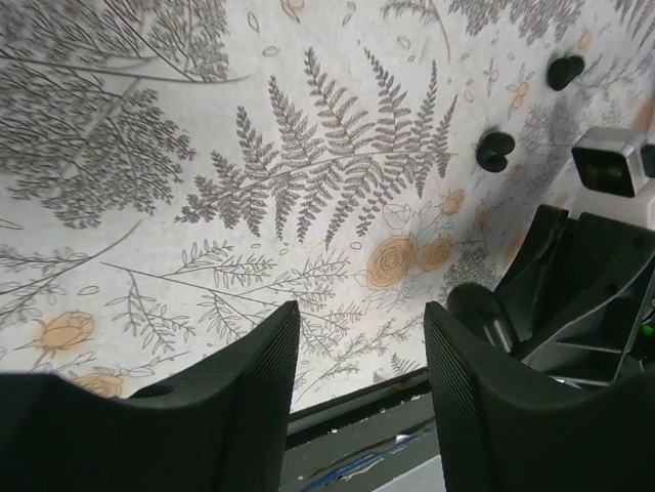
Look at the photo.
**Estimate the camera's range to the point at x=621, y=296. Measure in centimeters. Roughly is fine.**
Around 26 cm.

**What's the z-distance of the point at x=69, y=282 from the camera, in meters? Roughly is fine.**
About 0.18 m.

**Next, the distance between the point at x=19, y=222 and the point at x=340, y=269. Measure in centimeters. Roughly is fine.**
Close to 15 cm.

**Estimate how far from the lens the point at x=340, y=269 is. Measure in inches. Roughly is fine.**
I'd estimate 10 in.

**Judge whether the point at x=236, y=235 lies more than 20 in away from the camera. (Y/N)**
N

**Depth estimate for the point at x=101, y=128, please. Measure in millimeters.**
Depth: 160 mm.

